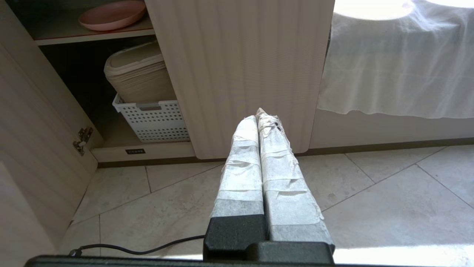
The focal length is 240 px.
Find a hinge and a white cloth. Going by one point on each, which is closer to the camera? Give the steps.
Hinge: pixel (84, 132), depth ≈ 83.7 cm
White cloth: pixel (399, 67), depth ≈ 62.5 cm
Depths: 62.5 < 83.7
Closer: white cloth
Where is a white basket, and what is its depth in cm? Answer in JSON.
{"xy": [155, 121], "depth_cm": 83.9}
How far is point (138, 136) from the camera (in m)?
0.899
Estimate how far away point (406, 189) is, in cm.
76.7
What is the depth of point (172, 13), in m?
0.512
